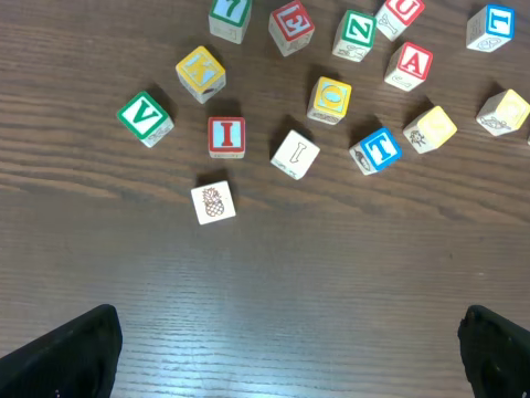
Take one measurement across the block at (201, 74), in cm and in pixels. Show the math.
True span ~ 3.4 cm
Opposite edges: (186, 89), (216, 61)
Apparent span = sqrt((216 - 186)**2 + (89 - 61)**2) = 41 px
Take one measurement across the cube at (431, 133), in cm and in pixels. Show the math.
True span ~ 3.4 cm
Opposite edges: (418, 116), (441, 145)
Apparent span = sqrt((441 - 418)**2 + (145 - 116)**2) = 37 px
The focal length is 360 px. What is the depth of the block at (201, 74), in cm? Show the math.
Depth = focal length * true span / apparent span = 360 * 3.4 / 41 = 29.9 cm
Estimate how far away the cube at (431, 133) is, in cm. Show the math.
Depth = focal length * true span / apparent span = 360 * 3.4 / 37 = 33.1 cm
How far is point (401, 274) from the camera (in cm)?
34.8
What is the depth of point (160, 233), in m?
0.32
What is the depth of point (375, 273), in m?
0.34
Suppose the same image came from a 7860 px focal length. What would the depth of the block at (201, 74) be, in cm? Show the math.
Depth = focal length * true span / apparent span = 7860 * 3.4 / 41 = 651.8 cm
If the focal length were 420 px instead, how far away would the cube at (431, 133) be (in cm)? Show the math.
Depth = focal length * true span / apparent span = 420 * 3.4 / 37 = 38.6 cm
